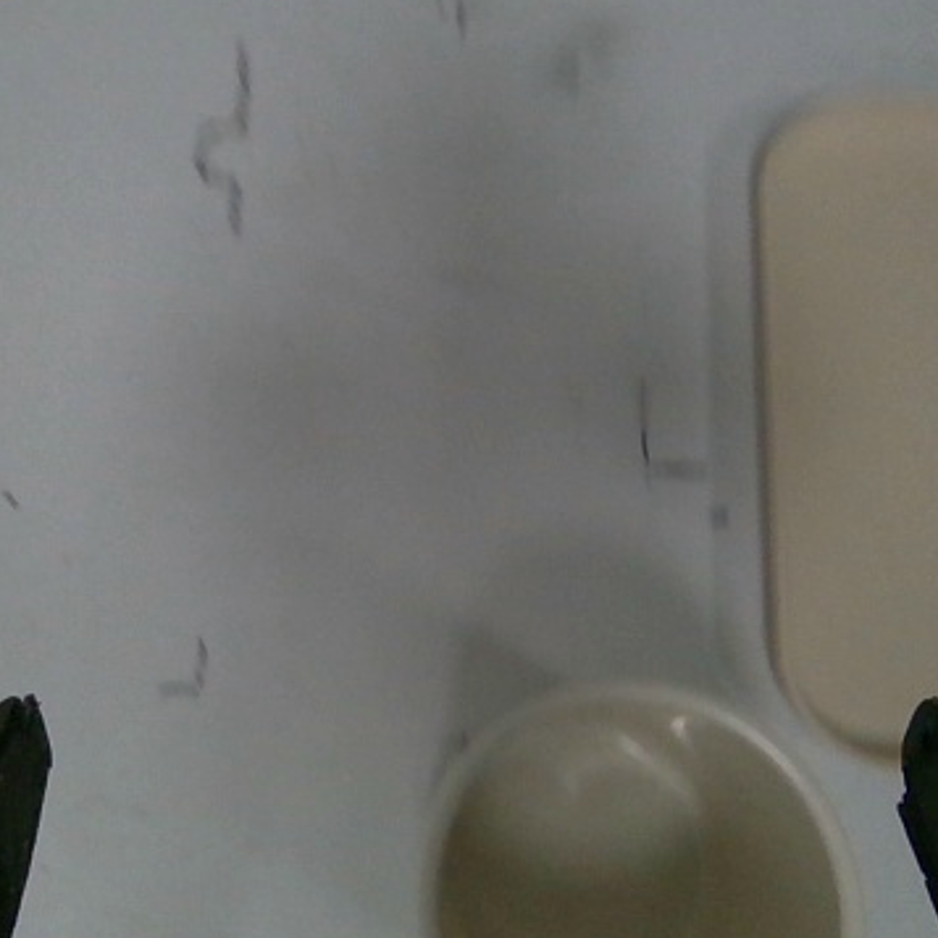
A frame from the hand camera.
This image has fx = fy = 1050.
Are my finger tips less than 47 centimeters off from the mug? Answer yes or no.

yes

